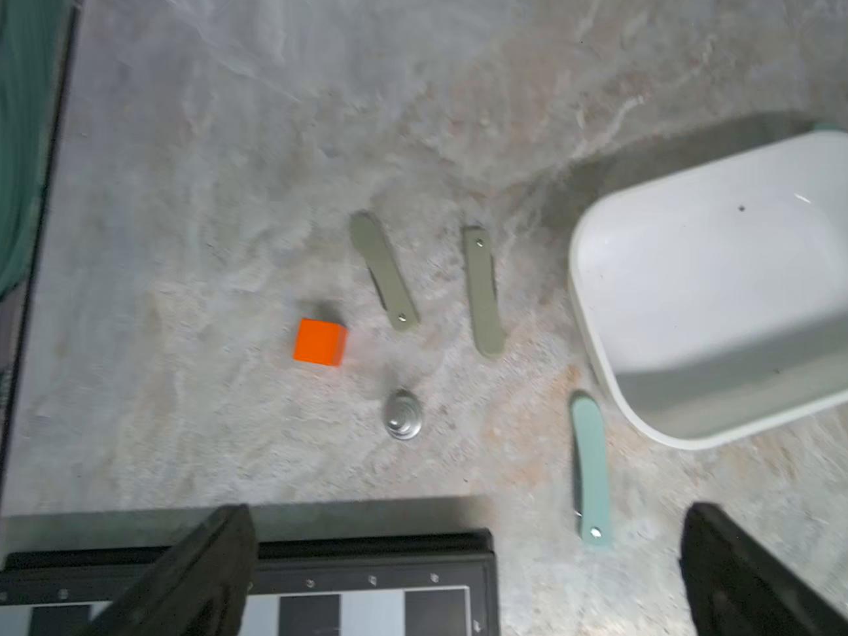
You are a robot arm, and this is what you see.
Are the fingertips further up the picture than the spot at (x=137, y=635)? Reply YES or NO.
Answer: YES
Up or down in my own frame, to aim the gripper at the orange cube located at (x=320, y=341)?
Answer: down
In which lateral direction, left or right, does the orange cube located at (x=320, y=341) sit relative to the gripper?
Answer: left
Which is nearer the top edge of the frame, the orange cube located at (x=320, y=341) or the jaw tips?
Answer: the orange cube located at (x=320, y=341)
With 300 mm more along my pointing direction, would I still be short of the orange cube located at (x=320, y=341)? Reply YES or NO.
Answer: NO
